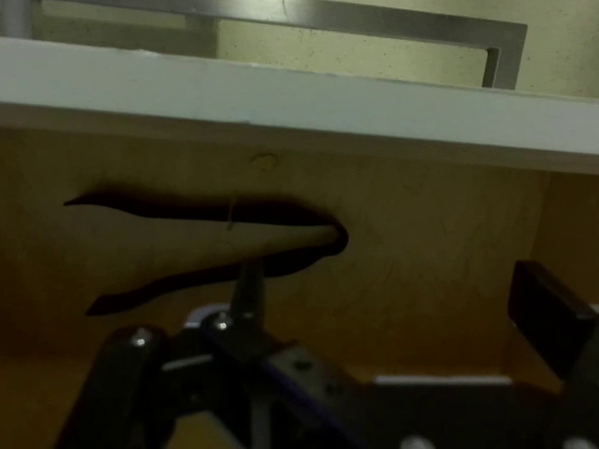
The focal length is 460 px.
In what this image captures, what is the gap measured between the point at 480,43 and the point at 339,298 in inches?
6.91

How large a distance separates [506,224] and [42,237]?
0.295 meters

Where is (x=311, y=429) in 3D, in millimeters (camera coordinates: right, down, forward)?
(2, 36, 81)

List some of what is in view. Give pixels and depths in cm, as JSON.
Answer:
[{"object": "open drawer", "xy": [296, 96], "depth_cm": 14.8}, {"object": "steel bar handle", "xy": [396, 24], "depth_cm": 20.0}]

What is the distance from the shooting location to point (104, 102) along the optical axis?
5.64 inches

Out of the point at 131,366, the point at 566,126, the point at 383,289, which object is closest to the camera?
the point at 131,366

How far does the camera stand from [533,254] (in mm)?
313

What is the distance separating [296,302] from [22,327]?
175mm

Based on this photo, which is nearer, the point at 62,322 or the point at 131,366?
the point at 131,366

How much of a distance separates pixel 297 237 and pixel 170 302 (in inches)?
3.65

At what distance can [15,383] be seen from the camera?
0.991 ft

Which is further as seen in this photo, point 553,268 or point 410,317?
point 410,317

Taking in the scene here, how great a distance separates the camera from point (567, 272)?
28.1 cm

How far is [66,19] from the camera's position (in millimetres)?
254

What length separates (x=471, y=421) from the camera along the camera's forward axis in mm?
85

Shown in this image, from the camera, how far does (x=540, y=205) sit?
30.5 centimetres

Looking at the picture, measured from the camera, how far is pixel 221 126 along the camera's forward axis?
15.5cm

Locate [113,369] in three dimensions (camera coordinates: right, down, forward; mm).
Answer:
(-39, 31, 97)
